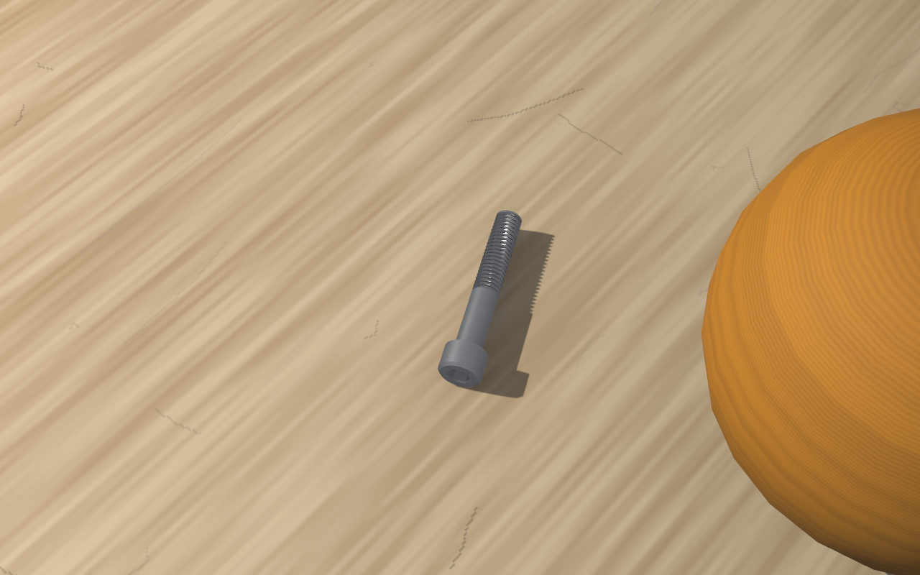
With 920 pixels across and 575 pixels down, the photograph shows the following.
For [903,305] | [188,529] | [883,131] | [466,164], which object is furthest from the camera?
[466,164]

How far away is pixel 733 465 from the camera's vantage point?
25.3 cm

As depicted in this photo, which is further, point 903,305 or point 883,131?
point 883,131

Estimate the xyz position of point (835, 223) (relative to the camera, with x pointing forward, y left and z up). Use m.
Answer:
(0.200, -0.060, 0.010)

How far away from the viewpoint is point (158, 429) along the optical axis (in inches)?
9.99

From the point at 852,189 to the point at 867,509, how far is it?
0.051m

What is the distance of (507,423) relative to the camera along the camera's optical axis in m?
0.257

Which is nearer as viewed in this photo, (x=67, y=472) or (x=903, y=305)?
(x=903, y=305)

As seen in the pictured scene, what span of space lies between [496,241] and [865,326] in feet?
0.322

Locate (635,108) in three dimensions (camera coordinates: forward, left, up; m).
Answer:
(0.303, -0.042, 0.043)

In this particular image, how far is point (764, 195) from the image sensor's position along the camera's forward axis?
222mm

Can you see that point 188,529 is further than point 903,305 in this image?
Yes

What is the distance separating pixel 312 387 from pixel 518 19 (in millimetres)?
115

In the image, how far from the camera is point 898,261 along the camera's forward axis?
192mm

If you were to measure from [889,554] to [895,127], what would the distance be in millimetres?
71

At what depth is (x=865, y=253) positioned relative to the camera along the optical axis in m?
0.195

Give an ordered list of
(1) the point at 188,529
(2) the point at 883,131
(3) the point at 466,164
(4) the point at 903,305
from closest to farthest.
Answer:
1. (4) the point at 903,305
2. (2) the point at 883,131
3. (1) the point at 188,529
4. (3) the point at 466,164

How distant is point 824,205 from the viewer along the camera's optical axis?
0.204m

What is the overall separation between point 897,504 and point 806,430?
0.018 metres

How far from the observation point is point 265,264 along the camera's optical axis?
0.276 meters

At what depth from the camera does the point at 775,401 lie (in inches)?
8.04

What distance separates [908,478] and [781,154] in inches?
4.75

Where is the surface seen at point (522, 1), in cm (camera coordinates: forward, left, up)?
(32.2, -1.6, 7.3)
